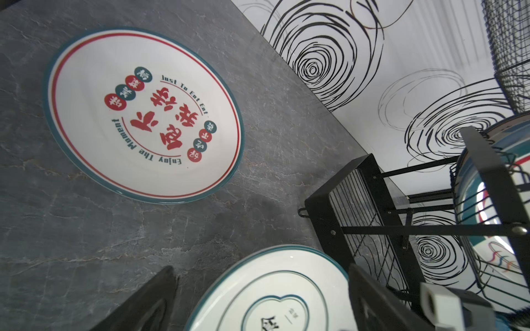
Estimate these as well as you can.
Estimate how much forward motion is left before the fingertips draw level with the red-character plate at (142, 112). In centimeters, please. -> 15.7 cm.
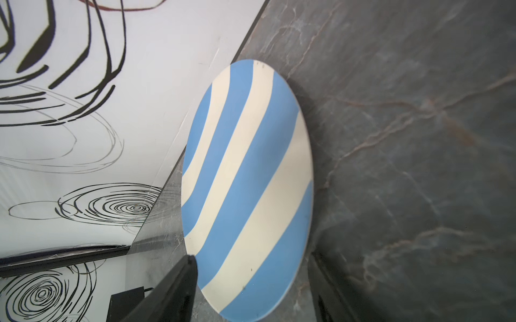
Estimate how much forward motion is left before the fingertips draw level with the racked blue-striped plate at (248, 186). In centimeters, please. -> 5.5 cm.
